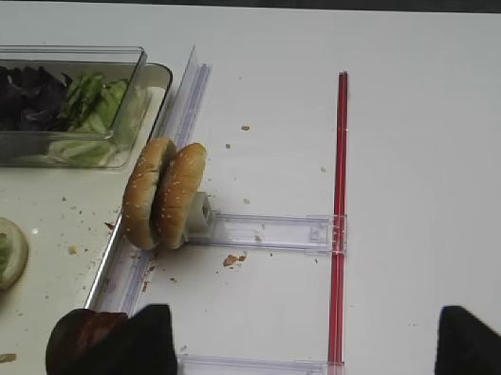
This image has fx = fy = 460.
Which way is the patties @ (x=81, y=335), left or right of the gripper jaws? left
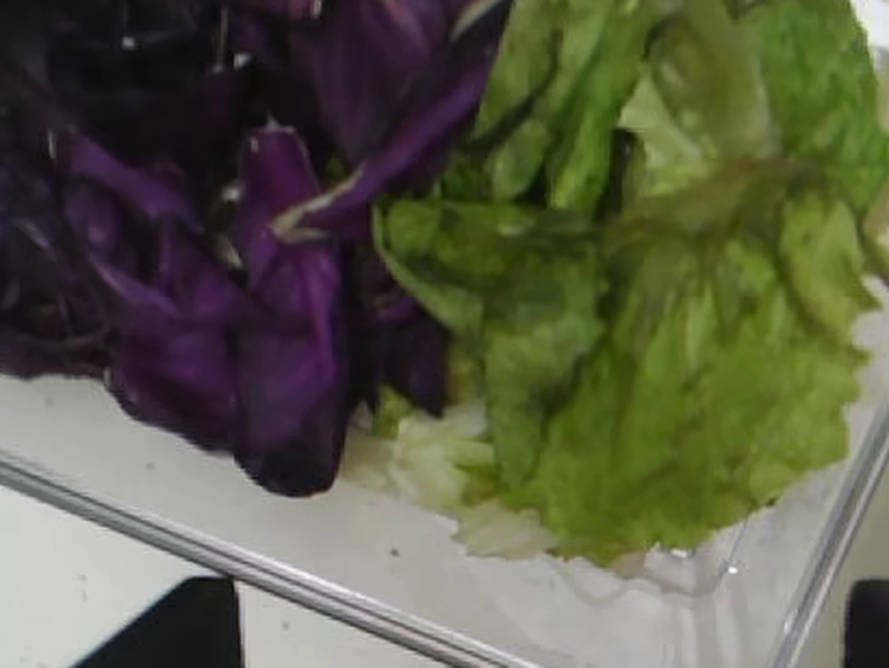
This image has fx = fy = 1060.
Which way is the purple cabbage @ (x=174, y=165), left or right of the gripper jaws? left
